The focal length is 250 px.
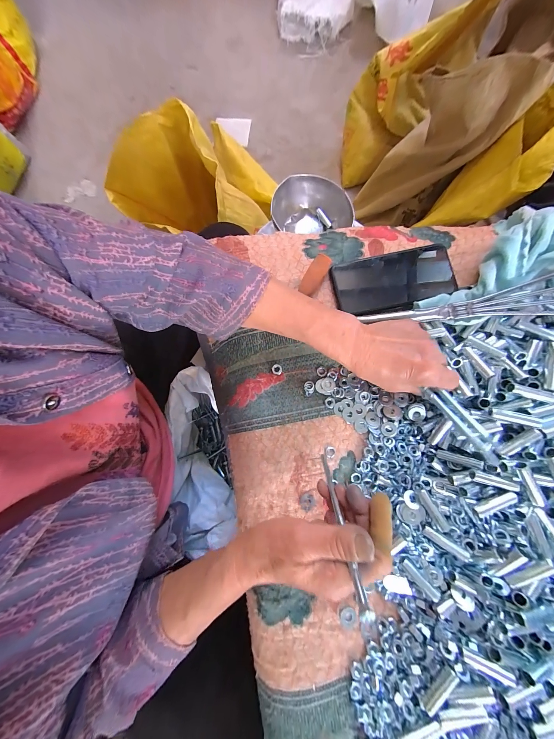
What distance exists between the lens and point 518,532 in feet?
0.794

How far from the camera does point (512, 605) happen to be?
9.46 inches

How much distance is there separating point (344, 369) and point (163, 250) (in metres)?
0.248

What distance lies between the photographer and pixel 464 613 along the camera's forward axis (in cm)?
25.1

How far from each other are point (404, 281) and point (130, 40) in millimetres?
1632

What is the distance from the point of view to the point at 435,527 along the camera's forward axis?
26.4 cm

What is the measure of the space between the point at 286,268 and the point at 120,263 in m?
0.215

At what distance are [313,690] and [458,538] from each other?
217mm

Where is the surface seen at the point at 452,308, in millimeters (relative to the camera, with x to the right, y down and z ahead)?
(217, -75, 304)

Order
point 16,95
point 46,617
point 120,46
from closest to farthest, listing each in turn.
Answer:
1. point 46,617
2. point 16,95
3. point 120,46

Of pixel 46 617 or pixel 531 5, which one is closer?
pixel 46 617

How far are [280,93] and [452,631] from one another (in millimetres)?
1587

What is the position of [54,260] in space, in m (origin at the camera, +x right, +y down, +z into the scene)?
(-0.155, -0.076, 0.171)

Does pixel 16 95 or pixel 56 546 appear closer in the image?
pixel 56 546

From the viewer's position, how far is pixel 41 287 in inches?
6.31

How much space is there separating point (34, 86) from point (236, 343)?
1.413 metres

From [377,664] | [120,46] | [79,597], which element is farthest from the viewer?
[120,46]

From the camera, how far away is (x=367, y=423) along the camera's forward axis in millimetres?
316

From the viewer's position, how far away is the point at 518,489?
0.818 feet

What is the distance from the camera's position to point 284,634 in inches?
10.48

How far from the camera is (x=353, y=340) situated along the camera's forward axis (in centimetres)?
26.5

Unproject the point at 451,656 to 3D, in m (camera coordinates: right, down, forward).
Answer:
(0.173, 0.284, 0.243)
